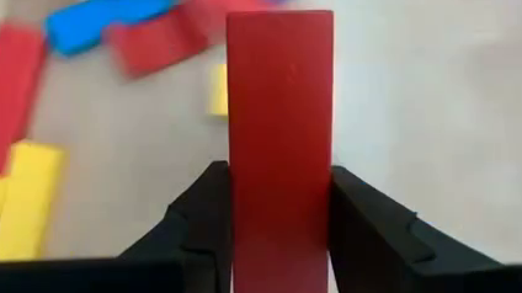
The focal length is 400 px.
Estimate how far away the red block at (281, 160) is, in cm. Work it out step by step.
Actual size ~ 2.3 cm
Opposite edges: (230, 160), (330, 160)
Apparent size = 330 - 230 = 100 px
Distance from the camera = focal length * actual size / apparent size = 400 * 2.3 / 100 = 9.2 cm
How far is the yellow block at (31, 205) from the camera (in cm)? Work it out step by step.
Actual size ~ 2.7 cm
Opposite edges: (5, 199), (50, 210)
Apparent size = sqrt((50 - 5)**2 + (210 - 199)**2) = 46 px
Distance from the camera = focal length * actual size / apparent size = 400 * 2.7 / 46 = 23.5 cm
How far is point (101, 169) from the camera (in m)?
0.246
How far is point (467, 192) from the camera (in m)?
0.256
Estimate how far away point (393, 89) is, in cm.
25.8
